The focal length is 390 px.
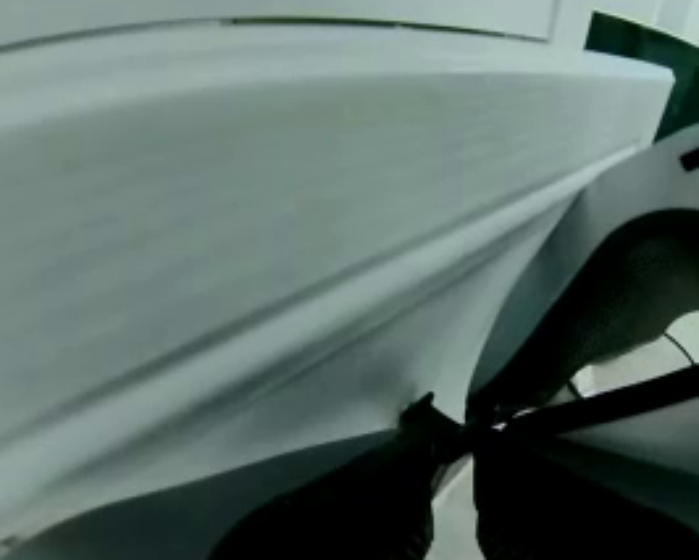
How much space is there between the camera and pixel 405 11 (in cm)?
11.0

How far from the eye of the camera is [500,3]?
0.130 m

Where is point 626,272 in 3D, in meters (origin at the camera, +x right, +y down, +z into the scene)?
(0.077, -0.001, 0.094)

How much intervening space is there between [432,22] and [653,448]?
14.3cm

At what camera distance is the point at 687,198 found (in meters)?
0.073

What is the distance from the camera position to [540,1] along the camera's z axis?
142mm

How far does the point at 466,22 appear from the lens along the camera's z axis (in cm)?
12.6

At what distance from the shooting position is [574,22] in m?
0.165

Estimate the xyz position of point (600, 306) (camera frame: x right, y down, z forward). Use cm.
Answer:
(7.4, 0.9, 10.2)

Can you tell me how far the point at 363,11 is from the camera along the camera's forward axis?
0.337 feet

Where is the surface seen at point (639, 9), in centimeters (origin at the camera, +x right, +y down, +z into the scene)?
(118.8, -118.2, 116.8)

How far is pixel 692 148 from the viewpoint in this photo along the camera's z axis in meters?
0.076

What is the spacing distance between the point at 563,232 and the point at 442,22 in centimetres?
8.6

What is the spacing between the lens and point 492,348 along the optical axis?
0.352ft
